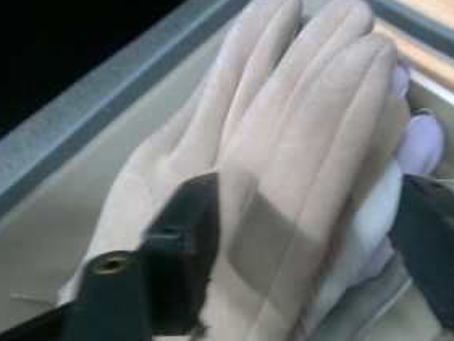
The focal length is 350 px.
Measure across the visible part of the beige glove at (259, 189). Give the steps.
True span: about 8.3 cm
Edge pixels: (159, 133), (343, 236)
Span in the image = sqrt((343 - 159)^2 + (236 - 133)^2) = 211 px
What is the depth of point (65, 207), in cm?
19.7
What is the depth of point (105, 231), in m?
0.117
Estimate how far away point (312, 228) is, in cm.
9.6
